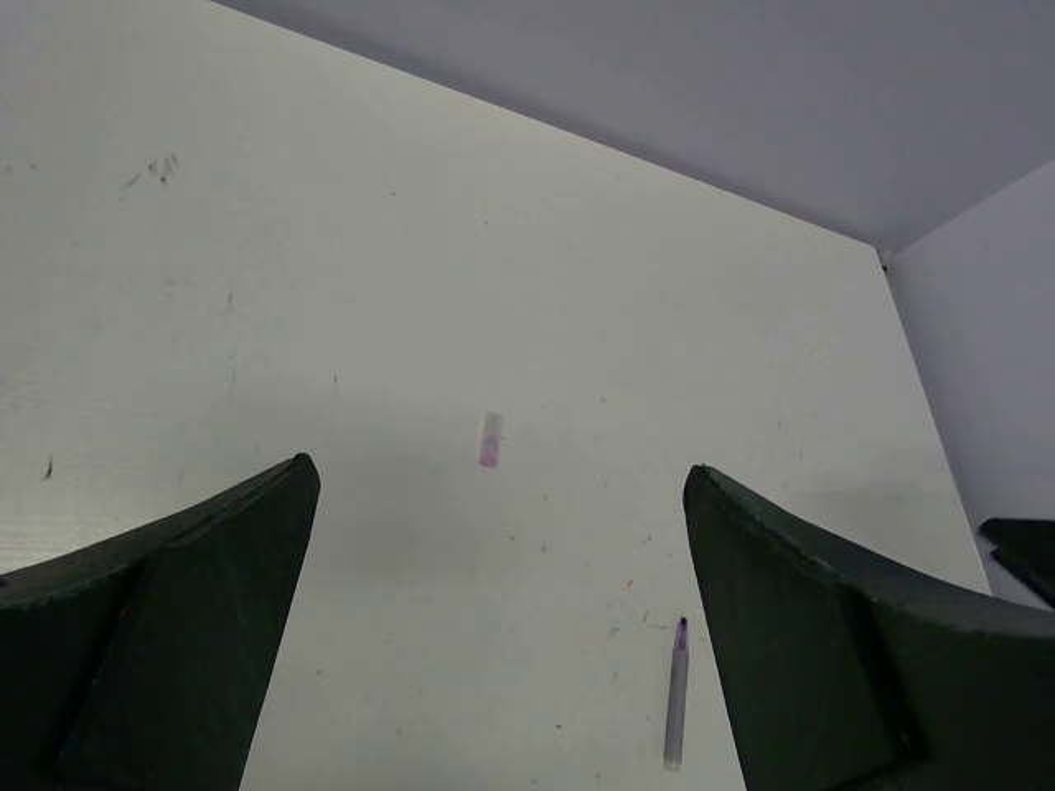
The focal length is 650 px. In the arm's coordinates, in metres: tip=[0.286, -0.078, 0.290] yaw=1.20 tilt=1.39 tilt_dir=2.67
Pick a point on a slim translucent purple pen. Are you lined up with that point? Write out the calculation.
Slim translucent purple pen: pixel (679, 666)
Where the gripper would land if lowered straight down: (281, 625)
Error right in the picture ≈ 0.290 m
Error up in the picture ≈ -0.007 m
Picture right, in the arm's axes = (cos(yaw), sin(yaw)) = (cos(1.20), sin(1.20)) = (0.362, 0.932)
Picture up, in the arm's axes = (-sin(yaw), cos(yaw)) = (-0.932, 0.362)
Move = error right × picture right + error up × picture up = 0.290 × (0.362, 0.932) + (-0.007) × (-0.932, 0.362) = (0.112, 0.268) m
Target = tip + move = (0.286, -0.078) + (0.112, 0.268) = (0.398, 0.190) m
Distance to move = √(0.112² + 0.268²) = 0.290 m
Lined up (within 0.02 m)? 0.290 ≥ 0.02, so no
